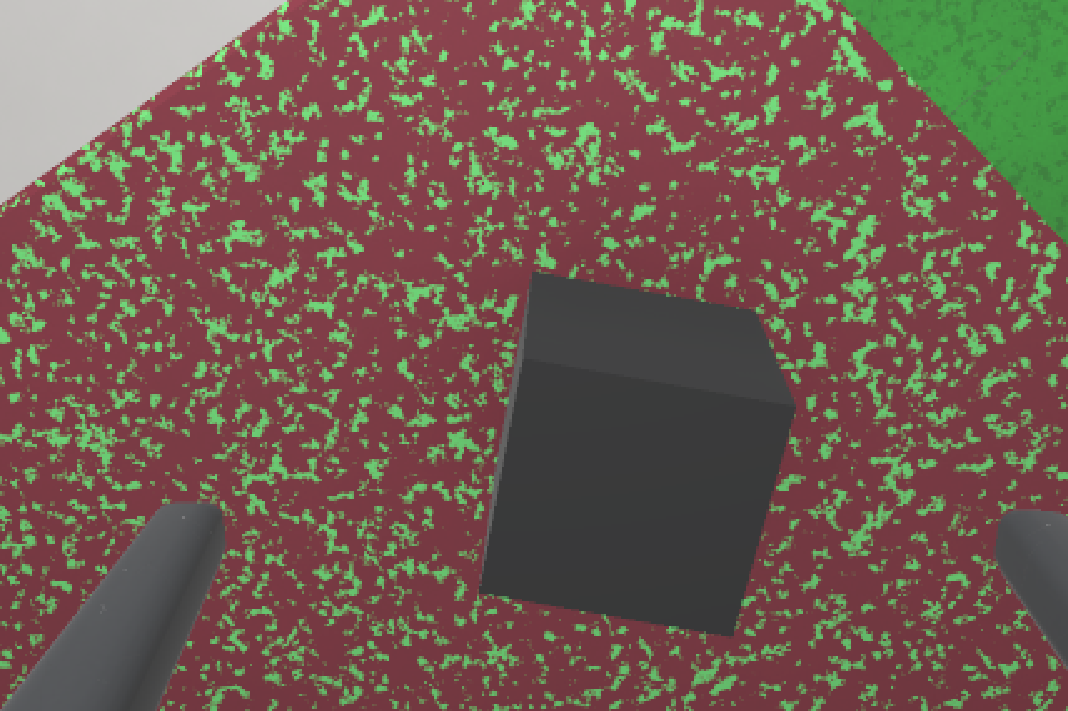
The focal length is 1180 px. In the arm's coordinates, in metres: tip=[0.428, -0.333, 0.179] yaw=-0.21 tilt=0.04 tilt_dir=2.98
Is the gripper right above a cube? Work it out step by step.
Cube: pixel (635, 455)
Where the gripper would land: (593, 246)
Offset right in the picture ~ 0.007 m
Offset up in the picture ~ -0.021 m
Picture right, in the arm's axes = (cos(yaw), sin(yaw)) = (cos(-0.21), sin(-0.21)) = (0.978, -0.208)
Picture up, in the arm's axes = (-sin(yaw), cos(yaw)) = (0.208, 0.978)
Move = offset right * picture right + offset up * picture up = 0.007 * (0.978, -0.208) + (-0.021) * (0.208, 0.978) = (0.002, -0.022) m
New position = tip + move = (0.428, -0.333) + (0.002, -0.022) = (0.430, -0.355) m
Distance to move = sqrt(0.002**2 + (-0.022)**2) = 0.022 m
Lined up (within 0.02 m)? 0.022 >= 0.02, so no
